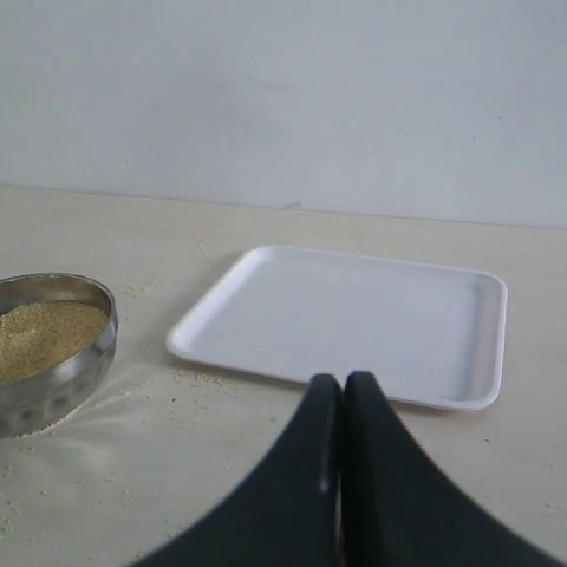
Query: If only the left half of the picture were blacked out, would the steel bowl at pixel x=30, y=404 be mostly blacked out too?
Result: Yes.
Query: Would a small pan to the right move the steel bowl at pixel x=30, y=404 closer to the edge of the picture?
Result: Yes.
